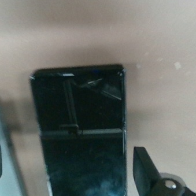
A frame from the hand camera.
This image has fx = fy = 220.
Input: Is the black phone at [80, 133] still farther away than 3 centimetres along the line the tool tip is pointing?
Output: nope
